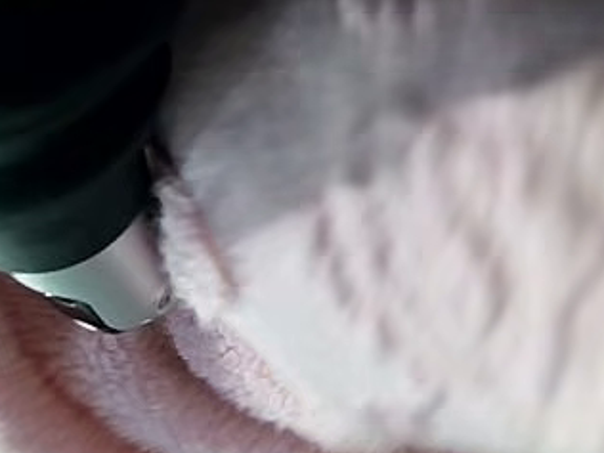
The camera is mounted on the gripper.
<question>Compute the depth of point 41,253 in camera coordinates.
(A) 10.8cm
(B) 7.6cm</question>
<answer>B</answer>
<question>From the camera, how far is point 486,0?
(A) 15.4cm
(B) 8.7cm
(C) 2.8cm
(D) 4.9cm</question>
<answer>B</answer>
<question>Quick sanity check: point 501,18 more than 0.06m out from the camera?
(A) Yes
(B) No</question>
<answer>A</answer>
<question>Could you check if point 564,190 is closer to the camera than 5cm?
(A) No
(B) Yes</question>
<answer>A</answer>
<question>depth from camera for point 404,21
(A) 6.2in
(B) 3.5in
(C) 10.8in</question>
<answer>B</answer>
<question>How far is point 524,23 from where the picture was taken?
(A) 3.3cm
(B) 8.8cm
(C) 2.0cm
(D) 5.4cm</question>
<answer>B</answer>
